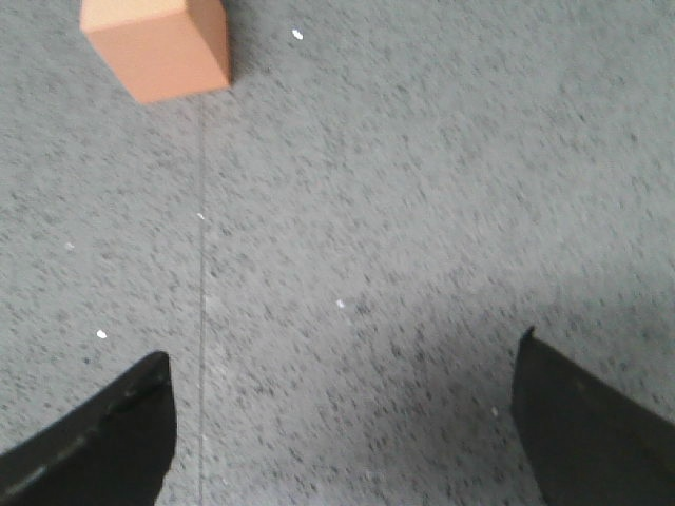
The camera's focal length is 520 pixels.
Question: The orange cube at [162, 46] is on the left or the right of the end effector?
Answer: Left, as far as I can tell.

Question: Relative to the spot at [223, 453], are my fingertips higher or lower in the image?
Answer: The fingertips are higher in the image.

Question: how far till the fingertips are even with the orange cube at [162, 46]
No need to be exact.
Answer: Still 0.21 m.

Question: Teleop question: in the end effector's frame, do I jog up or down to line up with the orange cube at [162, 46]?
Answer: It's up.

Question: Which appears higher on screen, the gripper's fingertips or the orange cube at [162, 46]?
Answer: In the picture, the orange cube at [162, 46] appears higher than the gripper's fingertips.

